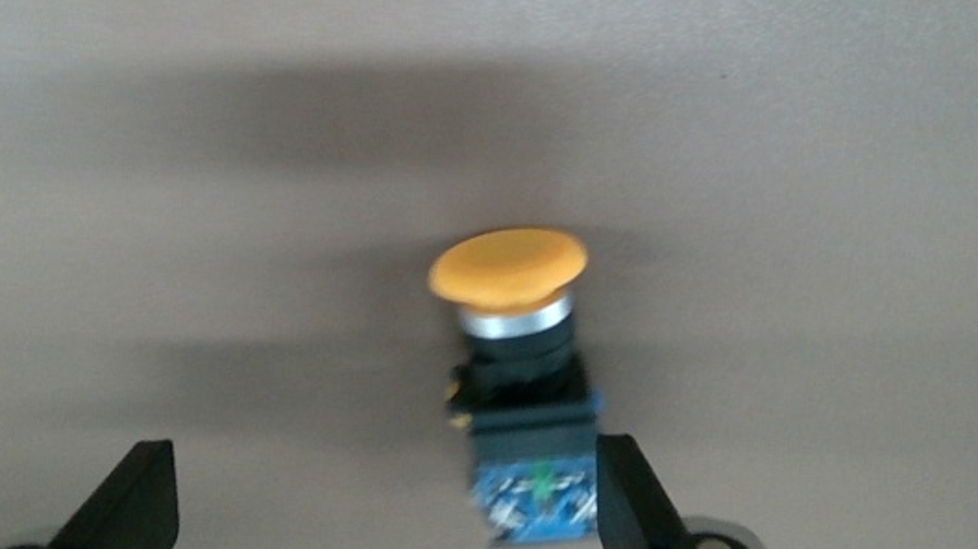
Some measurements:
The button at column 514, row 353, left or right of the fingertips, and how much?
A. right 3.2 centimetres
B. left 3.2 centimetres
A.

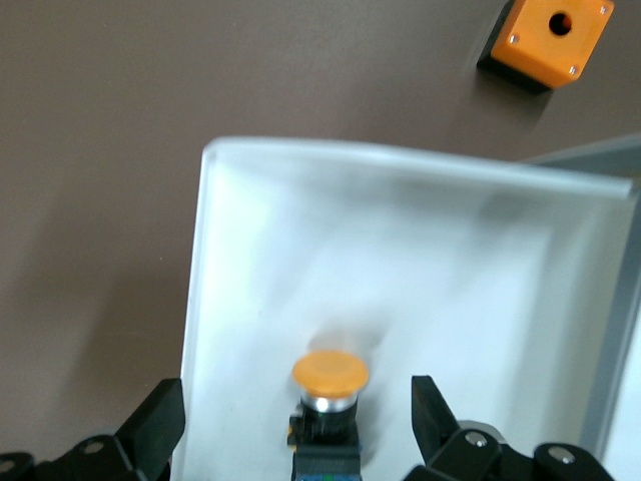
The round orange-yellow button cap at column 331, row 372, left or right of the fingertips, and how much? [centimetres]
right 1.6 centimetres

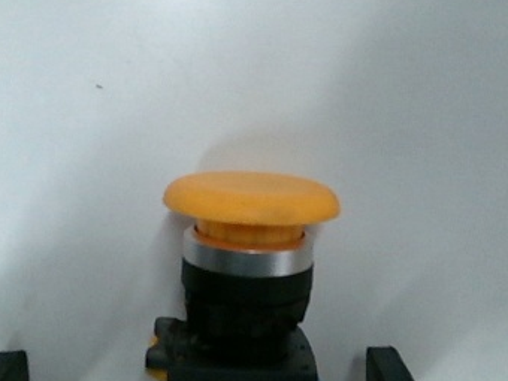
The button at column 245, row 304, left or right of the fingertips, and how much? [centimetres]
right 1.3 centimetres

